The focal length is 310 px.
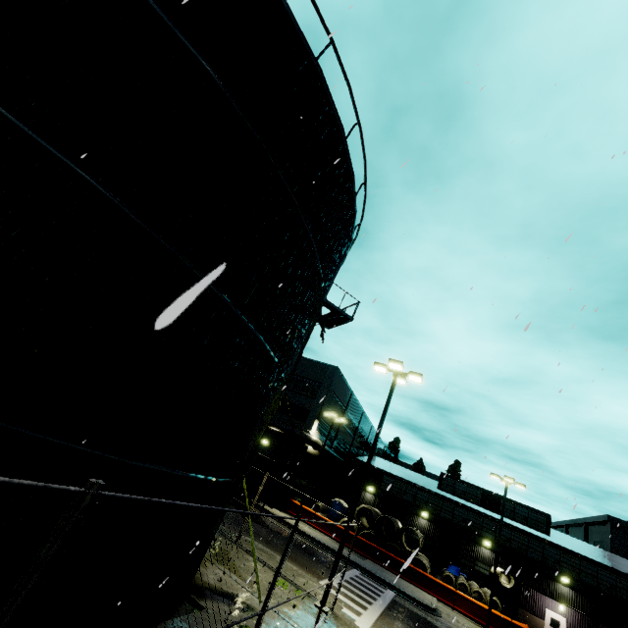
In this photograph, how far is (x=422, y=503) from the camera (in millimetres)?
34188

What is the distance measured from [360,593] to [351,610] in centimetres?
382

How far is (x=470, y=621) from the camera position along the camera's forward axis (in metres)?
22.0

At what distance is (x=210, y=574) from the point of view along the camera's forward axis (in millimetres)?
9789

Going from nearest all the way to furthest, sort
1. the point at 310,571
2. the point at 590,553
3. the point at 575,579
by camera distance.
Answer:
the point at 310,571 → the point at 575,579 → the point at 590,553

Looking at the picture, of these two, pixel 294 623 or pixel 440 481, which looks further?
pixel 440 481

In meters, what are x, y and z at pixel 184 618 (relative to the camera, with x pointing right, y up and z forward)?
(-2.92, -6.89, 7.10)

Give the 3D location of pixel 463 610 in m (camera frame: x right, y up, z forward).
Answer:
(10.76, -21.34, 22.58)

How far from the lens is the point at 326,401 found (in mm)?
34469

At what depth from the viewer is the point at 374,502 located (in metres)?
35.5

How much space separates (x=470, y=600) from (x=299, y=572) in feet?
54.9

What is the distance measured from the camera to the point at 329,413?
32.9 m

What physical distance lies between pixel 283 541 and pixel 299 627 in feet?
37.9

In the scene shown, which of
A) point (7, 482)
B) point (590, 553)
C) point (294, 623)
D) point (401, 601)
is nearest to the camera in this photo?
point (7, 482)

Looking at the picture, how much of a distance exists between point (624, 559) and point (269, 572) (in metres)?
44.8

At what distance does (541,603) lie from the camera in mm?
28781

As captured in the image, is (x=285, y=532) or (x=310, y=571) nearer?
(x=310, y=571)

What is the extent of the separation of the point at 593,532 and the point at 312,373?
5257 cm

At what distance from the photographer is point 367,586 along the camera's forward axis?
1861 centimetres

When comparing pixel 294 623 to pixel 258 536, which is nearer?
pixel 294 623

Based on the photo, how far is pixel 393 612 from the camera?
52.6 ft

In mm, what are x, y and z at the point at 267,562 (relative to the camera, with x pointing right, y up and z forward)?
(-2056, -10973, 13852)

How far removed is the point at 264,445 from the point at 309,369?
957cm
